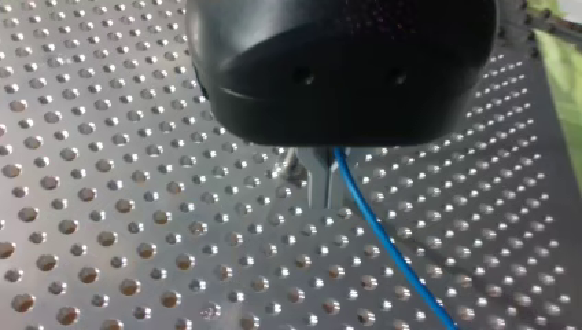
Judging from the image, how far is pixel 396,189 from the desk seen at 137,206? Roughly is fine.
=> about 16 cm
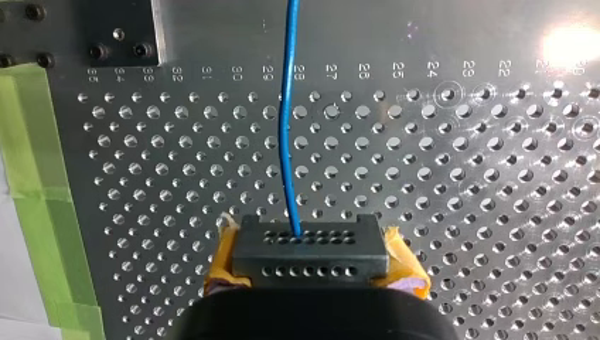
Judging from the image, how far is pixel 425,156 from pixel 473,112? Roughly is fine.
=> about 4 cm
